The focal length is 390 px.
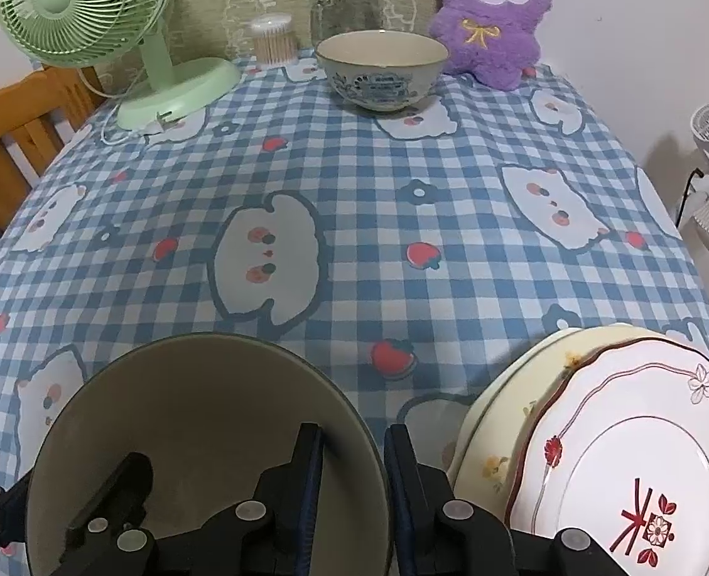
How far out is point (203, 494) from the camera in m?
0.130

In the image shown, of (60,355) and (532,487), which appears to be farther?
(60,355)

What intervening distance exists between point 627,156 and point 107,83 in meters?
0.739

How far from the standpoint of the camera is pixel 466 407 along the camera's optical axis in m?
0.188

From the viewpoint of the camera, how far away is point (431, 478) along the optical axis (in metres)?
0.086

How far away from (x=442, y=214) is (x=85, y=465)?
0.259 meters

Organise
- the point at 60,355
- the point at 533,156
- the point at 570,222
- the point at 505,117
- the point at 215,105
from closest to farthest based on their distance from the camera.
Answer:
the point at 60,355
the point at 570,222
the point at 533,156
the point at 505,117
the point at 215,105

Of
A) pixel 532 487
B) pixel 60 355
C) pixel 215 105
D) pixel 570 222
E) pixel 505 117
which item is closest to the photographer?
pixel 532 487

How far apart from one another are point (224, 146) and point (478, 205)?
234 mm

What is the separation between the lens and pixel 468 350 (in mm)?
207

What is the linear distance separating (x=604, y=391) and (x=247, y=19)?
584 mm

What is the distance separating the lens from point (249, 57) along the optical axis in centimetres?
48.3

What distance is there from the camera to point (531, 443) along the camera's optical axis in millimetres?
129

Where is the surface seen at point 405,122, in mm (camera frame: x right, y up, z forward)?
(49, 161, 349)

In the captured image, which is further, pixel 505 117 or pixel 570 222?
pixel 505 117

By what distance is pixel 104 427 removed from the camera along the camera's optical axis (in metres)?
0.117

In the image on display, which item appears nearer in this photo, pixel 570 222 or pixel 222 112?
pixel 570 222

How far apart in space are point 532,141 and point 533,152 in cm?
2.2

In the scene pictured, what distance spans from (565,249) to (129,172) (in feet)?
1.293

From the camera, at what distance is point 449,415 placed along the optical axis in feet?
0.610

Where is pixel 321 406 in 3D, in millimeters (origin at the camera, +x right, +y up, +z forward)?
(-10, -34, 109)

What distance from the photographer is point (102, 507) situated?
9.1 cm

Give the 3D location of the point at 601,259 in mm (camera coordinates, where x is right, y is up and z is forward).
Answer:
(183, 27, 247)
